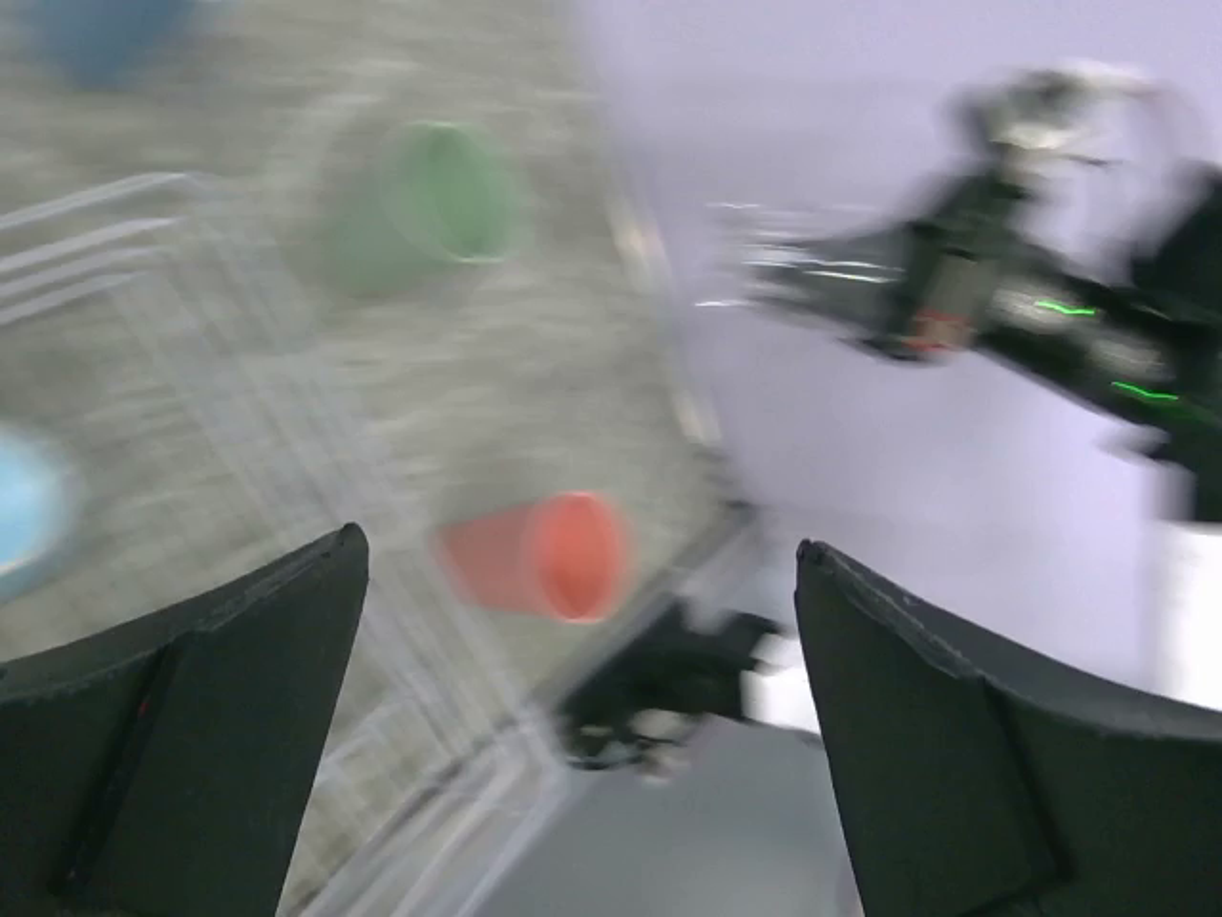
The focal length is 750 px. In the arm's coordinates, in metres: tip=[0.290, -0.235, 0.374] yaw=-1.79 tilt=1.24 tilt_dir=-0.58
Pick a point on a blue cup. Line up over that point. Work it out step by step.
Blue cup: at (96, 39)
Spot straight below the gripper: (111, 582)
Offset right in the picture ≈ -0.052 m
Offset up in the picture ≈ 0.275 m
Picture right, in the arm's axes = (cos(yaw), sin(yaw)) = (cos(-1.79), sin(-1.79)) = (-0.217, -0.976)
Picture up, in the arm's axes = (-sin(yaw), cos(yaw)) = (0.976, -0.217)
Move = offset right × picture right + offset up × picture up = -0.052 × (-0.217, -0.976) + 0.275 × (0.976, -0.217) = (0.280, -0.009) m
Goal = tip + move = (0.290, -0.235) + (0.280, -0.009) = (0.570, -0.244) m
Length of the move = √(0.280² + (-0.009)²) = 0.280 m
Lined up before the move (within 0.02 m)? 0.280 ≥ 0.02, so no
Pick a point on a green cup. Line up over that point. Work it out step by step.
Green cup: at (464, 195)
Spot straight below the gripper: (111, 582)
Offset right in the picture ≈ 0.156 m
Offset up in the picture ≈ 0.265 m
Picture right, in the arm's axes = (cos(yaw), sin(yaw)) = (cos(-1.79), sin(-1.79)) = (-0.217, -0.976)
Picture up, in the arm's axes = (-sin(yaw), cos(yaw)) = (0.976, -0.217)
Move = offset right × picture right + offset up × picture up = 0.156 × (-0.217, -0.976) + 0.265 × (0.976, -0.217) = (0.225, -0.210) m
Goal = tip + move = (0.290, -0.235) + (0.225, -0.210) = (0.515, -0.445) m
Length of the move = √(0.225² + (-0.210)²) = 0.308 m
Lined up before the move (within 0.02 m)? 0.308 ≥ 0.02, so no
